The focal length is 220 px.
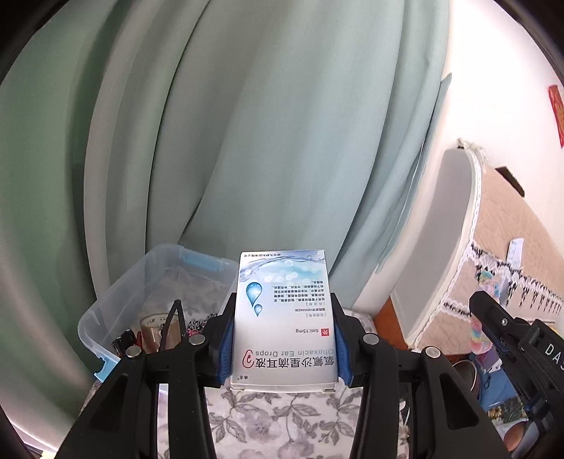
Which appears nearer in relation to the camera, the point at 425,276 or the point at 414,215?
the point at 425,276

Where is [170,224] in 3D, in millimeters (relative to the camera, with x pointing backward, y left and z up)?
(-452, 254, 44)

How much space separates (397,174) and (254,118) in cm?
31.0

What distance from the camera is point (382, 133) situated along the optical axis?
15.22 inches

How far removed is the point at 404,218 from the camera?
0.431 metres

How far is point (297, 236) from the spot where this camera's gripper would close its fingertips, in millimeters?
376

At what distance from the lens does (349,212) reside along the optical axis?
1.464ft

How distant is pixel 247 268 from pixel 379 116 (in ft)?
1.330

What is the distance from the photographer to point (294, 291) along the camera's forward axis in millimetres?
101

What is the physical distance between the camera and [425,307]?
0.399m

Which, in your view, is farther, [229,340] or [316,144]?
[316,144]

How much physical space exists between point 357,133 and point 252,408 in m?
0.562

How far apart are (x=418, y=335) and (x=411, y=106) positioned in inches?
20.72

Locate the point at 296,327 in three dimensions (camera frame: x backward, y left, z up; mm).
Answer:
(-90, -7, -37)

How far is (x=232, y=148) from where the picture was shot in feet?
1.227

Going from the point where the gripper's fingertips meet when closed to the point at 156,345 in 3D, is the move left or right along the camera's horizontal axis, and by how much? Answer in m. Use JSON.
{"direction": "left", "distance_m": 0.216}

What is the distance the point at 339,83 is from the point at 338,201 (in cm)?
25.0

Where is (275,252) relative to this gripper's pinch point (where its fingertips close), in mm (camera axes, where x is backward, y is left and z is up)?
(14, 2, 30)

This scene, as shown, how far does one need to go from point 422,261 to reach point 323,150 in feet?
1.186

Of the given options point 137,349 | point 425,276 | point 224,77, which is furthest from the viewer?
point 425,276

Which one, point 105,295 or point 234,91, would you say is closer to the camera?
point 105,295

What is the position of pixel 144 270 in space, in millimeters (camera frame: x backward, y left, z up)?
(-384, 282, -58)

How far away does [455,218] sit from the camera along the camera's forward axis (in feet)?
1.172

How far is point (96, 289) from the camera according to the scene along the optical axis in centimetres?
28.7

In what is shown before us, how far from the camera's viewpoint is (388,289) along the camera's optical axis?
0.600m

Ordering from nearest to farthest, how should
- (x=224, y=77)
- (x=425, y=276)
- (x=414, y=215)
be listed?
(x=224, y=77)
(x=425, y=276)
(x=414, y=215)

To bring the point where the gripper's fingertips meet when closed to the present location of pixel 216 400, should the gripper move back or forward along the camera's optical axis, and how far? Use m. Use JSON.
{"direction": "forward", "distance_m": 0.181}
